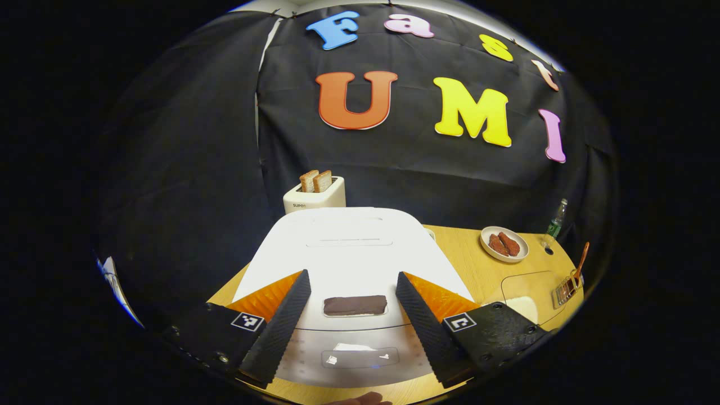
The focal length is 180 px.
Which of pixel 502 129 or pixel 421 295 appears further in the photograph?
pixel 502 129

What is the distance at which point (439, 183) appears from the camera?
2.113ft

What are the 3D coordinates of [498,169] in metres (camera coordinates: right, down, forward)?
(0.572, -0.171, 0.562)

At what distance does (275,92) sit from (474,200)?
39.19 inches

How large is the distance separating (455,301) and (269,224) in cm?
87.9

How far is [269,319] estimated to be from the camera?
2.99 inches

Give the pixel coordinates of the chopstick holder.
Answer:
[567, 289]

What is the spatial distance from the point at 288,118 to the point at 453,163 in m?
0.688

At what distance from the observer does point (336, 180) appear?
0.565 meters

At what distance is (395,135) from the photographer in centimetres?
60.4

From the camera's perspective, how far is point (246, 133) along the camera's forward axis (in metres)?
0.586

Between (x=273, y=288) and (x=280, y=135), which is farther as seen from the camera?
(x=280, y=135)

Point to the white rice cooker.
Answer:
(349, 247)

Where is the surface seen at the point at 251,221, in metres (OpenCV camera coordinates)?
(-0.495, 0.082, 0.718)

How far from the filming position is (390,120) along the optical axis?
0.585 meters

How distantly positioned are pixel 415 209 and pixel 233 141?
812mm

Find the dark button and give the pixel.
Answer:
(355,306)

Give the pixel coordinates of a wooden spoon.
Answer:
(583,259)

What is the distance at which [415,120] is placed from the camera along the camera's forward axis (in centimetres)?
57.2

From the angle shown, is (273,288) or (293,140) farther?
(293,140)

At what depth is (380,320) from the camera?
121mm
